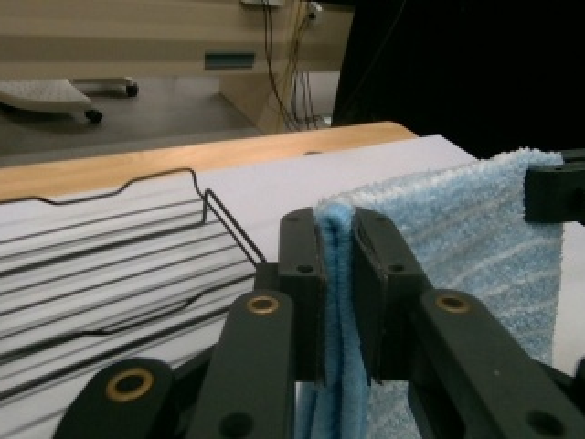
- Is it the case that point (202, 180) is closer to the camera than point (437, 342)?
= Nope.
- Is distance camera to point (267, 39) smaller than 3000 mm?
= Yep.
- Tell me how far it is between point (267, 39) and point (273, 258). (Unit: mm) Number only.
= 1390
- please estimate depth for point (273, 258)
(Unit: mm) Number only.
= 382
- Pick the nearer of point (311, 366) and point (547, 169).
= point (311, 366)
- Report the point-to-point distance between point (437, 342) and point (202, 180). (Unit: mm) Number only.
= 426
